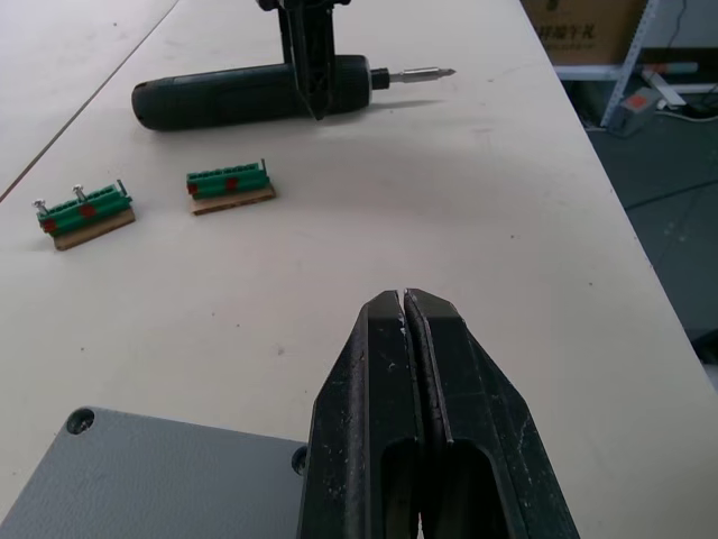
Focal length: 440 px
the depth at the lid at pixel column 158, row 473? 0.116 meters
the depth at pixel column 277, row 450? 0.119 meters
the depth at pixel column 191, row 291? 0.225 meters
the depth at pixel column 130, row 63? 0.404 meters
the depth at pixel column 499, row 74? 0.380 meters
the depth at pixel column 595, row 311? 0.213 meters
